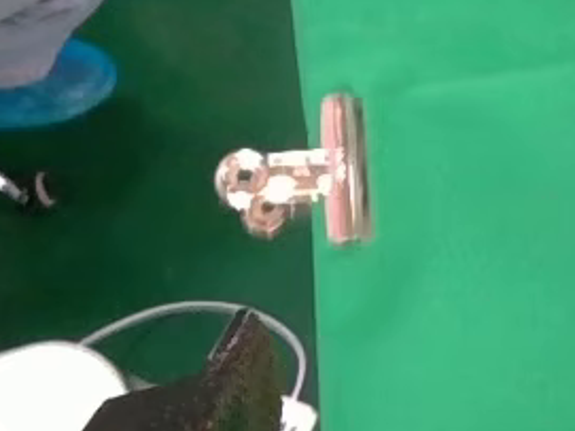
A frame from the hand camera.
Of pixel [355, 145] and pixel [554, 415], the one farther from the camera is pixel [355, 145].
